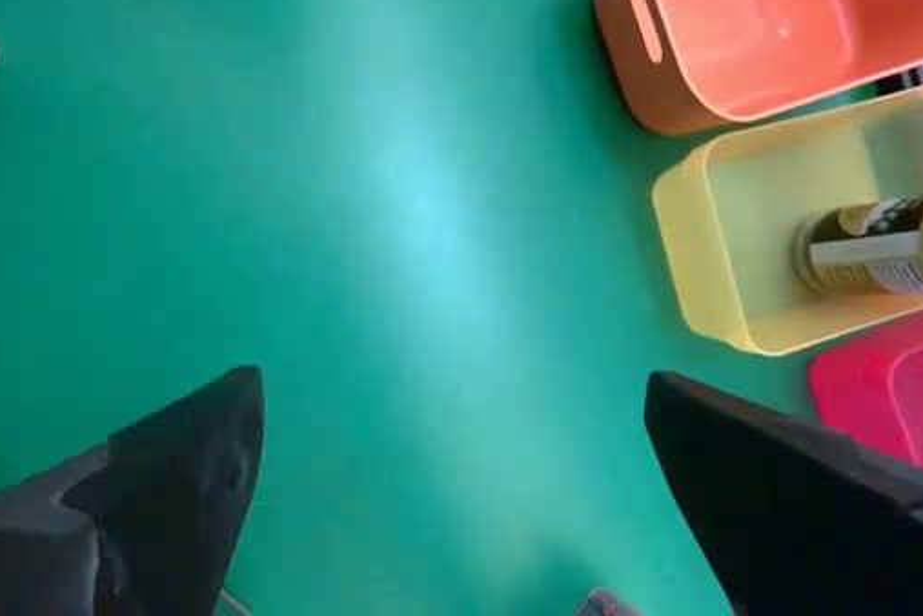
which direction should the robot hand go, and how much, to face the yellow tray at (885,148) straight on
You'd go 31.3 cm to the right and 0.5 cm up.
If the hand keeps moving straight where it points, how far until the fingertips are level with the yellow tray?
The yellow tray: 31.1 cm.
